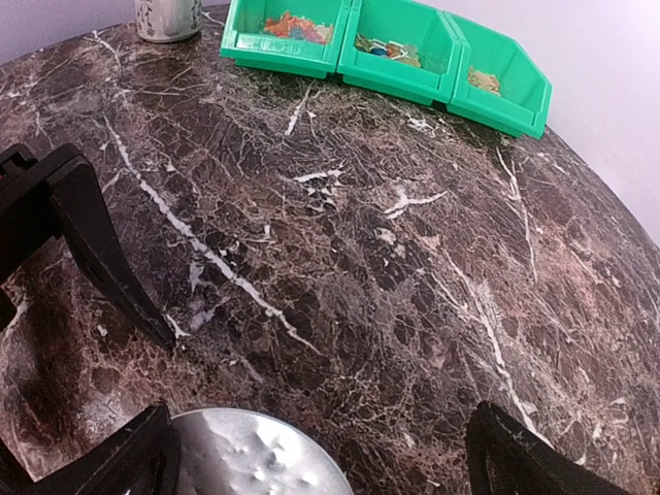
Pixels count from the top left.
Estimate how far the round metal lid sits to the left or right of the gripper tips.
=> 0.025 metres left
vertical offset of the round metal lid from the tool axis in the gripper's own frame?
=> 0.007 metres down
